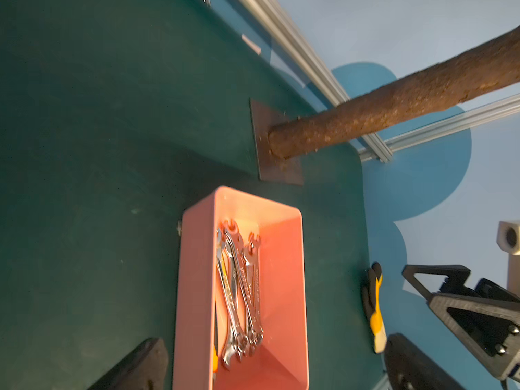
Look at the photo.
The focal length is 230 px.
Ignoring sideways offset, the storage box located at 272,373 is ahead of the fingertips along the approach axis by 0.121 meters.
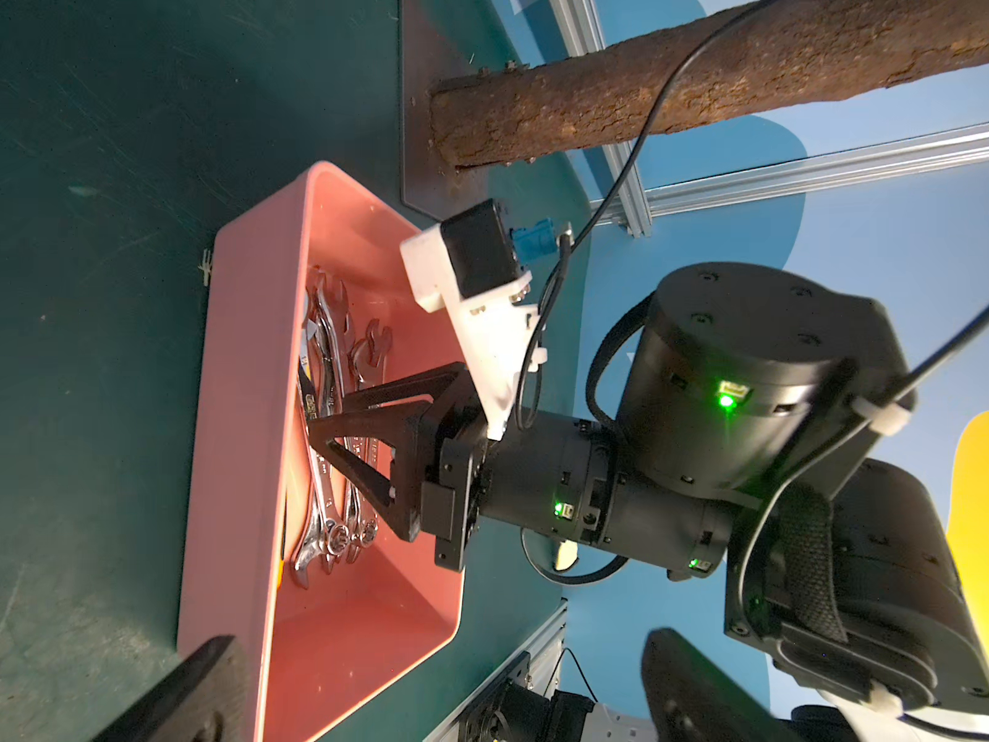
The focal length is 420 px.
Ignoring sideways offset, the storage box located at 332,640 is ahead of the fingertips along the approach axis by 0.094 meters.
